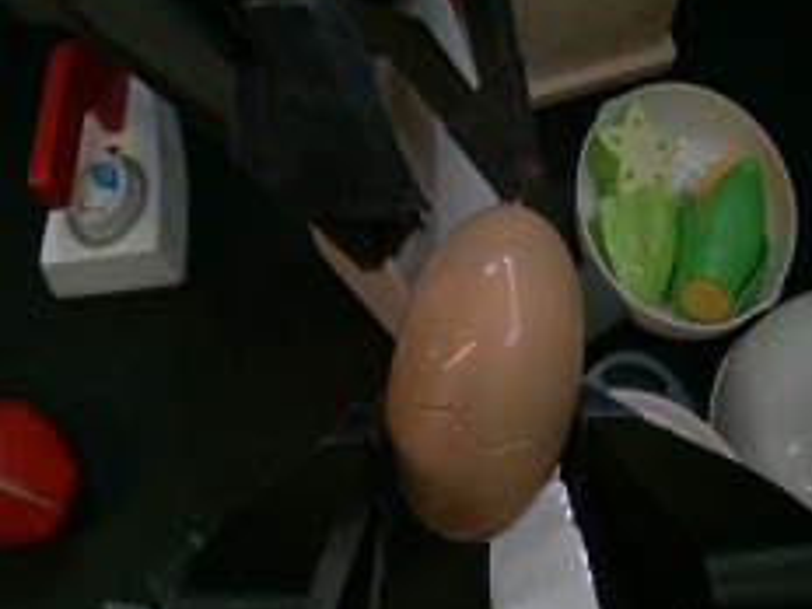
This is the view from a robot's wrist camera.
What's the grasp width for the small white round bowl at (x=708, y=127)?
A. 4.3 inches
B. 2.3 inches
A.

